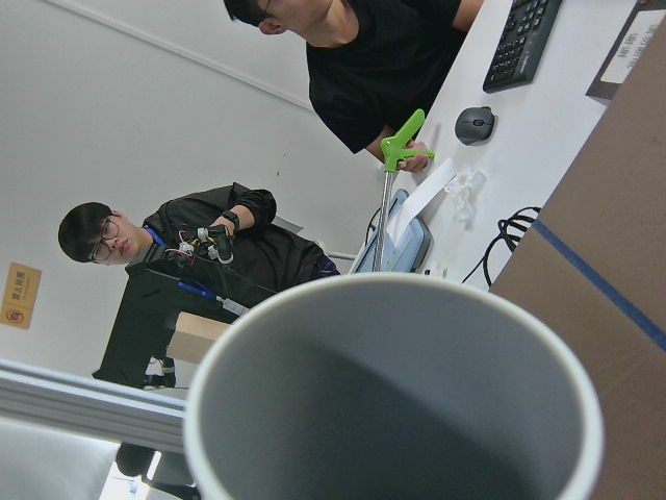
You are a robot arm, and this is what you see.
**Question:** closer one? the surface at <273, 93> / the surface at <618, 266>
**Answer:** the surface at <618, 266>

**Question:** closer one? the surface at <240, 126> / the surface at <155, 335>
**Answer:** the surface at <155, 335>

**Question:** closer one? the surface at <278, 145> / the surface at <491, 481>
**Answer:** the surface at <491, 481>

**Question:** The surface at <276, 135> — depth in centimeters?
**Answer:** 233 cm

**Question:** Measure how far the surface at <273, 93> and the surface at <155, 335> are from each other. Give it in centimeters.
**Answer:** 138 cm

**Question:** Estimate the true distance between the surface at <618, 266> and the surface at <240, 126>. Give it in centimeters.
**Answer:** 207 cm

